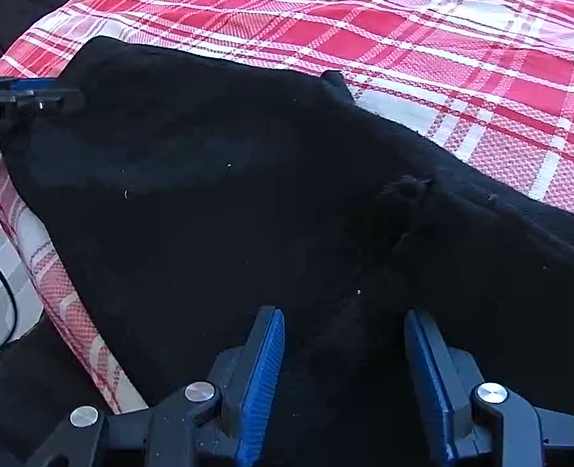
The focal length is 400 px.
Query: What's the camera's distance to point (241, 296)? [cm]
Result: 14.9 cm.
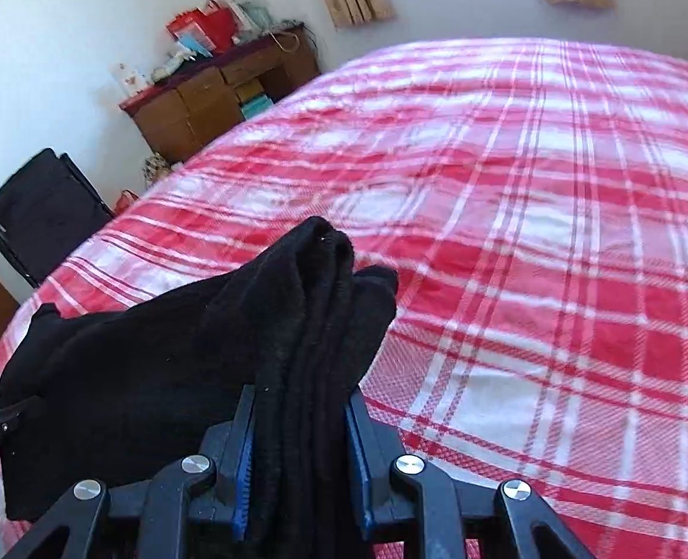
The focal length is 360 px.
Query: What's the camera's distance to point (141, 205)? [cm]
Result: 53.1 cm.
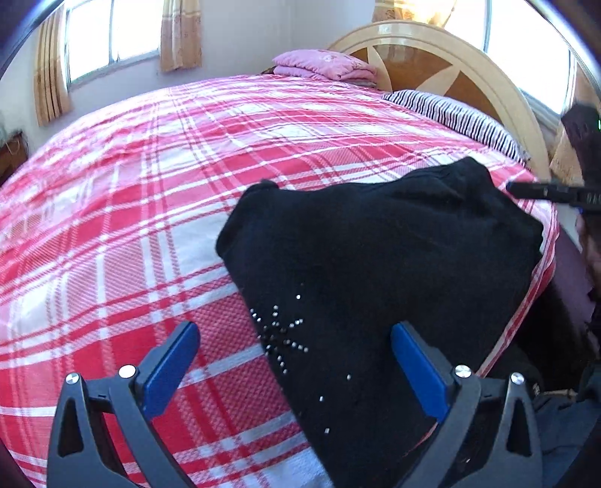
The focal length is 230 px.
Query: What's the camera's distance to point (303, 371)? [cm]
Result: 9.3 cm.
